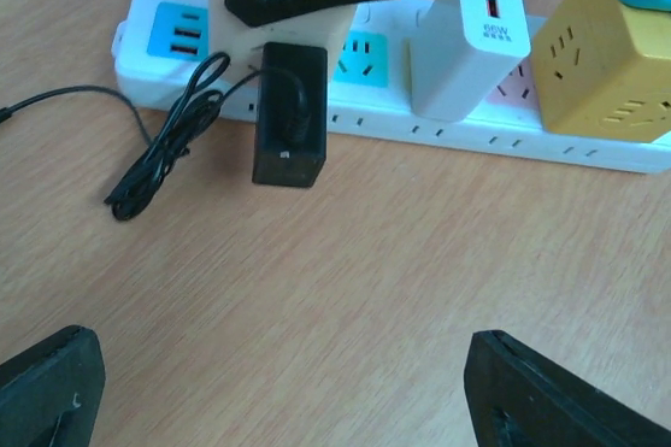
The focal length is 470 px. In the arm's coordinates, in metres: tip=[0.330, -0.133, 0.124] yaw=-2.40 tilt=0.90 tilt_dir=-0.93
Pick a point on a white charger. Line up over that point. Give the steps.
White charger: at (471, 40)
Going straight down, the gripper lands at: (252, 382)
Error right in the picture ≈ 0.075 m
Error up in the picture ≈ 0.121 m
Picture right, in the arm's axes = (cos(yaw), sin(yaw)) = (cos(-2.40), sin(-2.40)) = (-0.737, -0.675)
Picture up, in the arm's axes = (-sin(yaw), cos(yaw)) = (0.675, -0.737)
Move = error right · picture right + error up · picture up = 0.075 · (-0.737, -0.675) + 0.121 · (0.675, -0.737) = (0.026, -0.140) m
New position = tip + move = (0.330, -0.133) + (0.026, -0.140) = (0.356, -0.273) m
Length of the move = √(0.026² + (-0.140)²) = 0.142 m
Lined up already (within 0.02 m)? 0.142 ≥ 0.02, so no
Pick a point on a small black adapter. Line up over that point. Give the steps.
Small black adapter: at (287, 162)
Going straight down, the gripper lands at: (252, 382)
Error right in the picture ≈ 0.007 m
Error up in the picture ≈ 0.074 m
Picture right, in the arm's axes = (cos(yaw), sin(yaw)) = (cos(-2.40), sin(-2.40)) = (-0.737, -0.675)
Picture up, in the arm's axes = (-sin(yaw), cos(yaw)) = (0.675, -0.737)
Move = error right · picture right + error up · picture up = 0.007 · (-0.737, -0.675) + 0.074 · (0.675, -0.737) = (0.045, -0.059) m
New position = tip + move = (0.330, -0.133) + (0.045, -0.059) = (0.375, -0.192) m
Length of the move = √(0.045² + (-0.059)²) = 0.074 m
Lined up already (within 0.02 m)? 0.074 ≥ 0.02, so no
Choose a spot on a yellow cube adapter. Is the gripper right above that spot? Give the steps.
Yellow cube adapter: at (602, 50)
Going straight down, the gripper lands at: (252, 382)
Error right in the picture ≈ 0.137 m
Error up in the picture ≈ 0.128 m
Picture right, in the arm's axes = (cos(yaw), sin(yaw)) = (cos(-2.40), sin(-2.40)) = (-0.737, -0.675)
Picture up, in the arm's axes = (-sin(yaw), cos(yaw)) = (0.675, -0.737)
Move = error right · picture right + error up · picture up = 0.137 · (-0.737, -0.675) + 0.128 · (0.675, -0.737) = (-0.015, -0.187) m
New position = tip + move = (0.330, -0.133) + (-0.015, -0.187) = (0.315, -0.320) m
Length of the move = √((-0.015)² + (-0.187)²) = 0.188 m
Lined up (within 0.02 m)? 0.188 ≥ 0.02, so no
